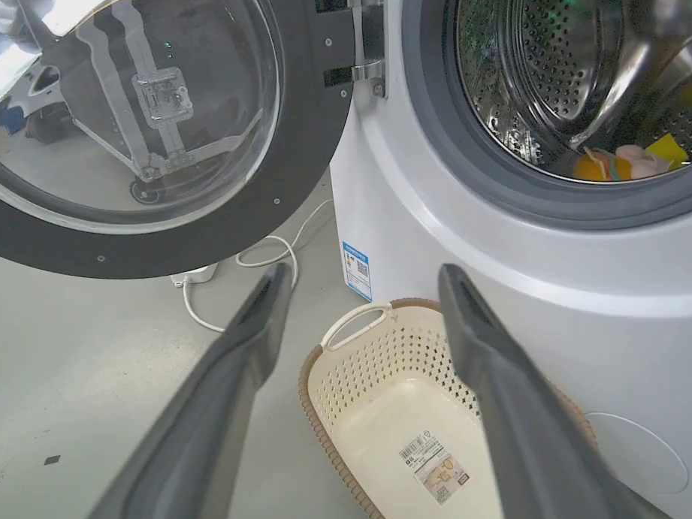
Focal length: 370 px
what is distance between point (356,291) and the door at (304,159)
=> 33.6 cm
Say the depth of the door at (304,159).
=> About 44.4 cm from the camera.
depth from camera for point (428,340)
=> About 54.6 cm.
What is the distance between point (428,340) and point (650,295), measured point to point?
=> 29.0 cm or so.
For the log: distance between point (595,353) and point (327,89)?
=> Around 40.2 cm.
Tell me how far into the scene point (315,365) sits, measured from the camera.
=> Maybe 46.5 cm.
